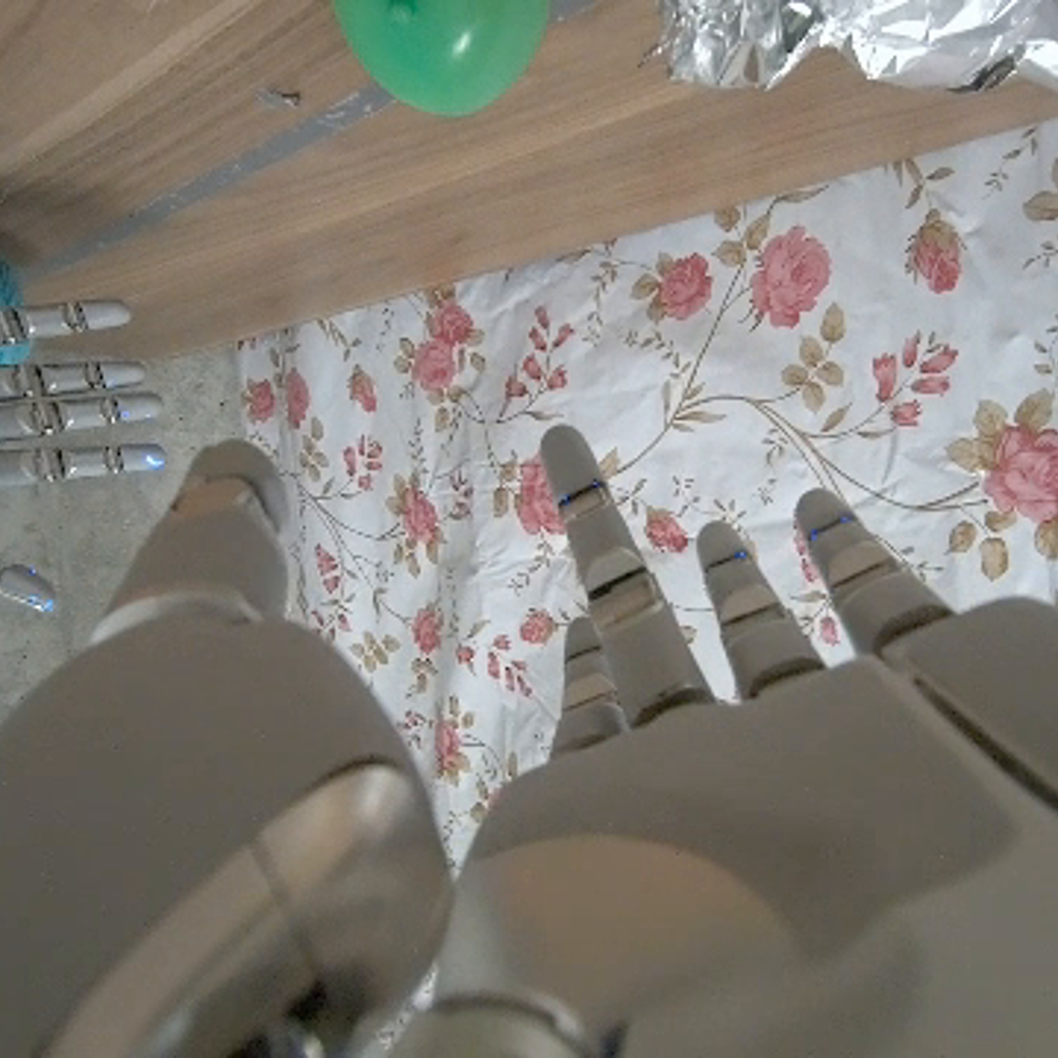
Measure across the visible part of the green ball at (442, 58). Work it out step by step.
True size: about 5.3 cm
Opposite edges: (360, 58), (530, 58)
Size in the image = 530 - 360 = 170 px
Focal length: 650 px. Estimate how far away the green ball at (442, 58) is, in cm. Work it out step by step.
Distance from the camera = focal length * true size / size in the image = 650 * 5.3 / 170 = 20.3 cm
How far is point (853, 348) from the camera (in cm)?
48.7
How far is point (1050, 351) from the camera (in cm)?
42.5
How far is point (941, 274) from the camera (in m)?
0.448
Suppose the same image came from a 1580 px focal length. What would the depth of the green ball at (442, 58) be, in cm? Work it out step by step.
Distance from the camera = focal length * true size / size in the image = 1580 * 5.3 / 170 = 49.3 cm
